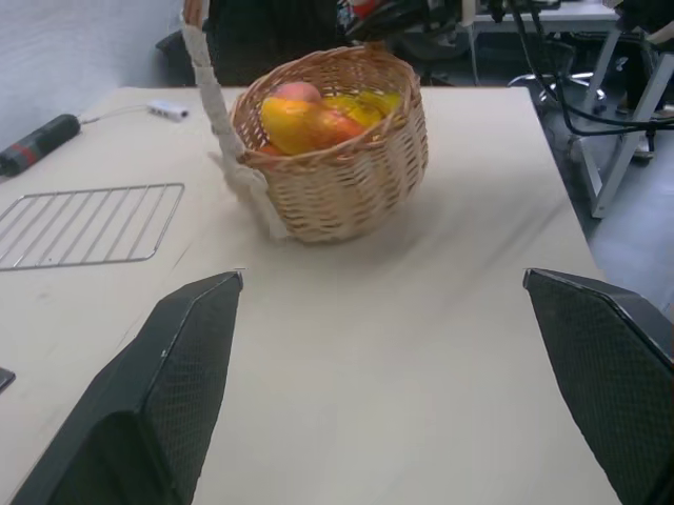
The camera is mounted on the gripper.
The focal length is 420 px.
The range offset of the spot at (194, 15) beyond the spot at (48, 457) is 19 cm.
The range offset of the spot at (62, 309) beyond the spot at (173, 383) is 33 cm.
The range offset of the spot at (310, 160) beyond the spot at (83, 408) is 27 cm.
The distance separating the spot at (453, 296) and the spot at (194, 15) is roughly 28 cm.
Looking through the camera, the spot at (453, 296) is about 36 cm away.
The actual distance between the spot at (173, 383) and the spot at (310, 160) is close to 28 cm.
